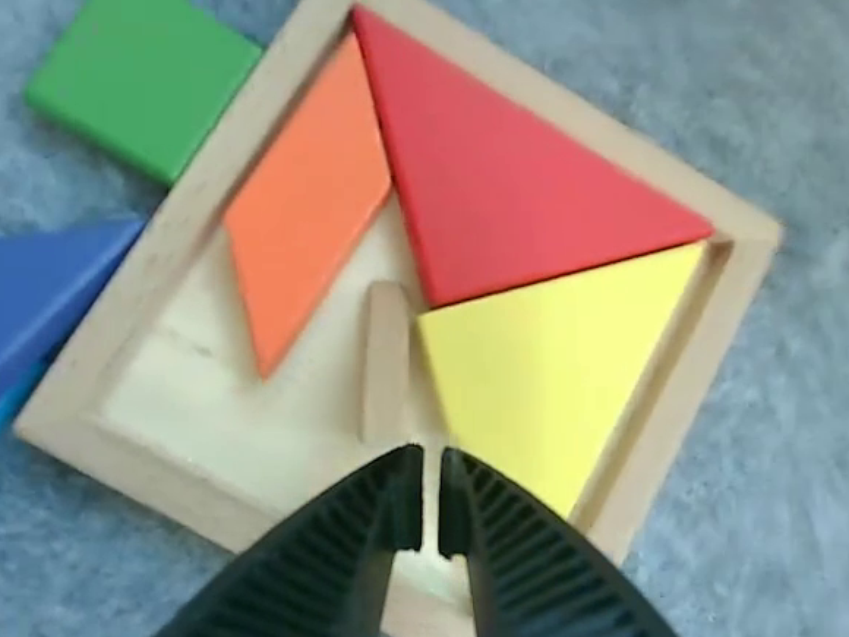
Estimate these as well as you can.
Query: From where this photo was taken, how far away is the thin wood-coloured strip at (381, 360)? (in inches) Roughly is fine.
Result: 6 in
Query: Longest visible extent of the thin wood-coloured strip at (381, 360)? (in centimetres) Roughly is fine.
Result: 4 cm
